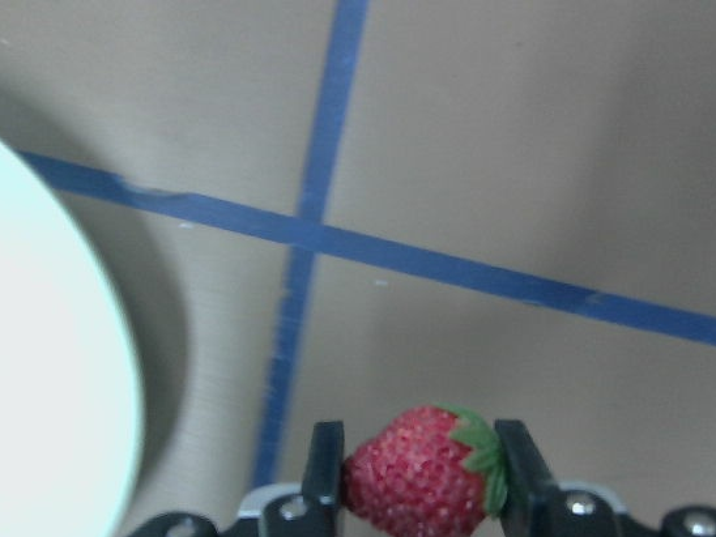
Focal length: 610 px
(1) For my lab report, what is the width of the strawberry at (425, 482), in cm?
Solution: 3.5 centimeters.
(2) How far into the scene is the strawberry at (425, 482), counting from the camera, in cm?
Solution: 13.2 centimeters.
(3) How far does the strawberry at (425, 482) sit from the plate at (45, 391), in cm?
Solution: 15.4 centimeters.
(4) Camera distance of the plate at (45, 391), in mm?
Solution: 216 millimeters.
